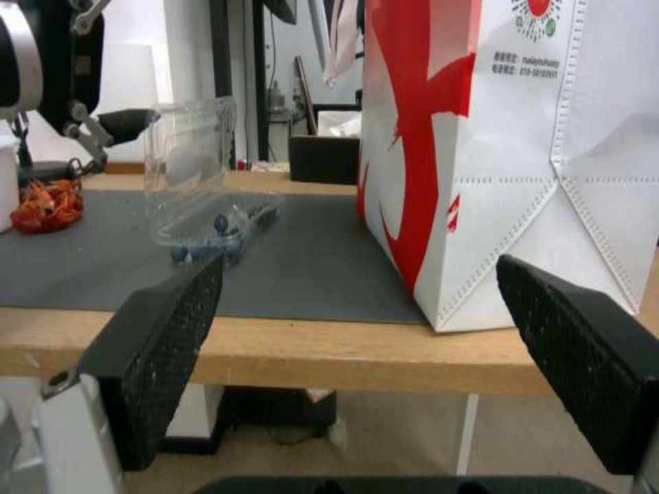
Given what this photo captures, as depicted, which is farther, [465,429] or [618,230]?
[465,429]

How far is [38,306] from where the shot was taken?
0.308 metres

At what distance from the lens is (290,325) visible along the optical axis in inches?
11.39

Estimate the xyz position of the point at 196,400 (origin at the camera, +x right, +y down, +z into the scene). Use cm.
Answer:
(-46.2, 39.8, 115.1)

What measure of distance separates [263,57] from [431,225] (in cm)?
133.9

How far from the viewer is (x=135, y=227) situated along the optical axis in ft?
1.630

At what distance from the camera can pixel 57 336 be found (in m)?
0.270

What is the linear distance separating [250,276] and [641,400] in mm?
335

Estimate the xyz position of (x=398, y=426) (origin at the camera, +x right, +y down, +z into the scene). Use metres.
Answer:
(0.269, 0.527, 1.303)

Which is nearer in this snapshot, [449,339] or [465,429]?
[449,339]

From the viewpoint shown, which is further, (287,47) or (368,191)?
(287,47)

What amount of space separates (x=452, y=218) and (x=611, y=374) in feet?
0.597

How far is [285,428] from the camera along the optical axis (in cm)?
127.5

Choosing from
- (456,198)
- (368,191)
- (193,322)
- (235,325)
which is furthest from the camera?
(368,191)

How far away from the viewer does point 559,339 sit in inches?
3.47

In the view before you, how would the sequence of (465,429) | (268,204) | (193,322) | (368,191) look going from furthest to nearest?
(465,429)
(268,204)
(368,191)
(193,322)

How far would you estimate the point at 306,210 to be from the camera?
1.893 feet

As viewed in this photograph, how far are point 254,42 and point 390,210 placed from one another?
3.972 ft

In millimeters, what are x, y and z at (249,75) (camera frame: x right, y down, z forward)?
(-319, -511, 1317)

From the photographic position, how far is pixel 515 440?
4.163ft

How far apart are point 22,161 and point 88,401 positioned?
0.970 metres

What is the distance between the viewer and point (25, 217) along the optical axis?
1.513ft

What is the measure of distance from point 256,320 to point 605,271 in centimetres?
30.5
